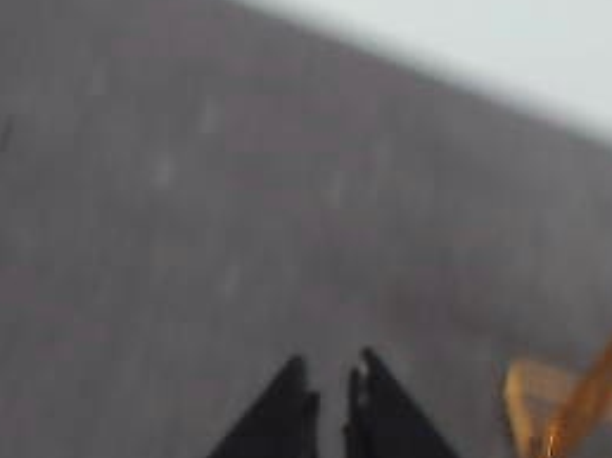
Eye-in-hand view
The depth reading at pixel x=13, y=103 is 580 millimeters.
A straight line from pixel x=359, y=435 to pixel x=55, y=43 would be 583 millimeters long.
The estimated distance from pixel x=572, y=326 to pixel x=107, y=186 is 274 millimeters.
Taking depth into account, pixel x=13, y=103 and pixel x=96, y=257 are 129 millimeters apart.
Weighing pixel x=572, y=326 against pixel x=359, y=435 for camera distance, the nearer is pixel x=359, y=435.
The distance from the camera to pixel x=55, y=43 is 651 millimeters.
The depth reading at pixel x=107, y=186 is 552 millimeters.
